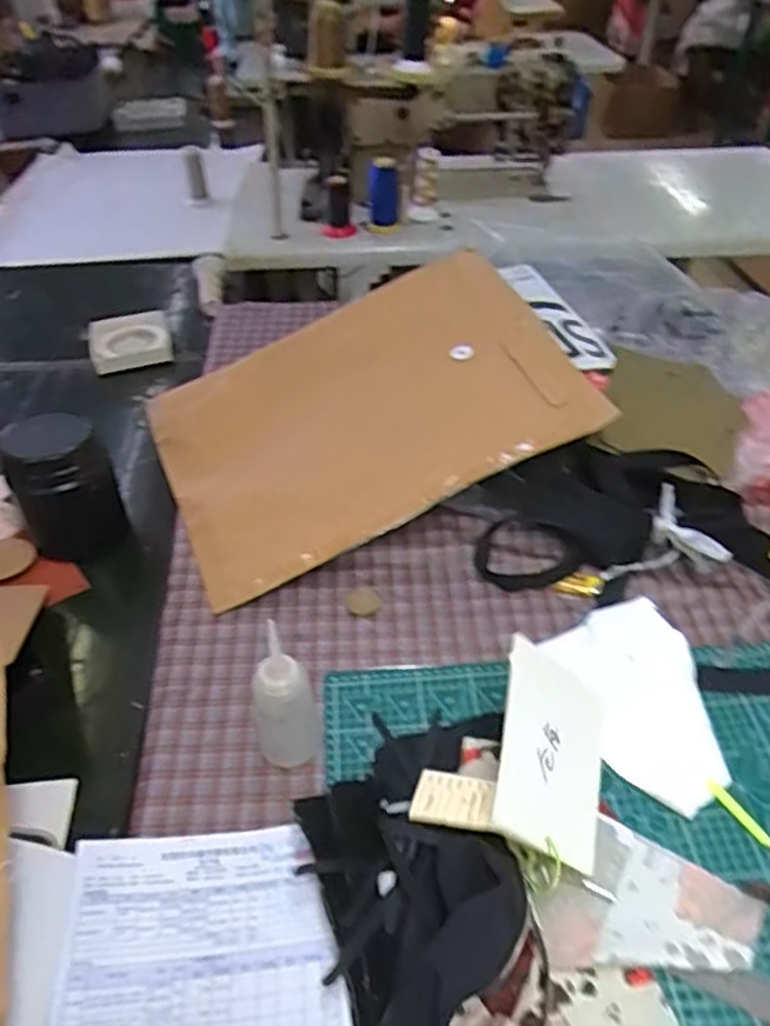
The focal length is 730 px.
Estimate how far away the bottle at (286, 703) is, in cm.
61.5
